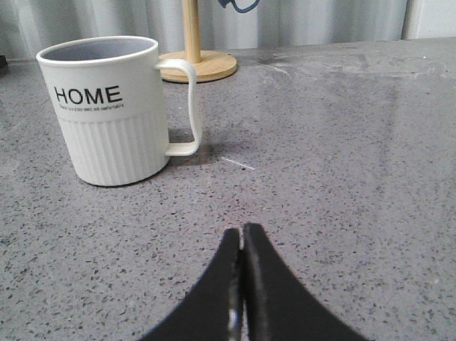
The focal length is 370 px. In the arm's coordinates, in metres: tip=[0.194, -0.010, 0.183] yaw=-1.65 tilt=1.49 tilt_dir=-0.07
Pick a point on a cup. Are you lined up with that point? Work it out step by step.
Cup: pixel (112, 110)
Spot straight below the gripper: below the picture
Error right in the picture ≈ -0.083 m
Error up in the picture ≈ 0.142 m
Picture right, in the arm's axes = (cos(yaw), sin(yaw)) = (cos(-1.65), sin(-1.65)) = (-0.079, -0.997)
Picture up, in the arm's axes = (-sin(yaw), cos(yaw)) = (0.997, -0.079)
Move = error right * picture right + error up * picture up = -0.083 * (-0.079, -0.997) + 0.142 * (0.997, -0.079) = (0.148, 0.072) m
New position = tip + move = (0.194, -0.010) + (0.148, 0.072) = (0.342, 0.062) m
Distance to move = sqrt(0.148^2 + 0.072^2) = 0.165 m
Lined up (within 0.02 m)? 0.165 >= 0.02, so no
